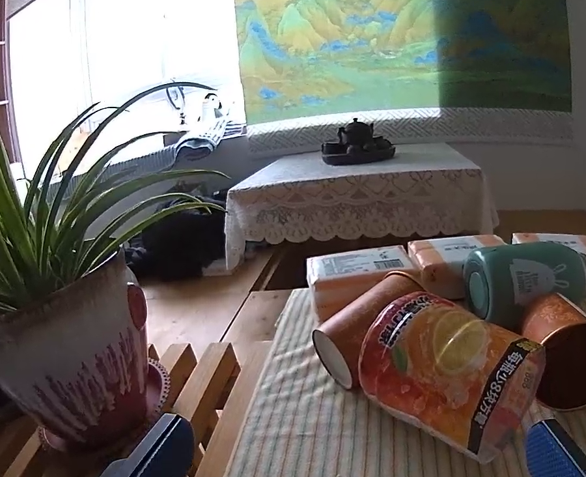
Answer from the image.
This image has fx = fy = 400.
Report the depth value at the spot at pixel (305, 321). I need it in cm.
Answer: Maybe 40.5 centimetres.
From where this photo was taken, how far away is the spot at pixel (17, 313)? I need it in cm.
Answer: About 22.6 centimetres.
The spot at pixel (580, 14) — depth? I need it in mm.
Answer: Roughly 1263 millimetres.
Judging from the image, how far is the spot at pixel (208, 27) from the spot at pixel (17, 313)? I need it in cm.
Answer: Just about 251.0 centimetres.
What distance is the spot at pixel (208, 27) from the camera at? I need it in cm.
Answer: Around 227.7 centimetres.
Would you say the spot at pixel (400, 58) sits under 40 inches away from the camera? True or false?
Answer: false
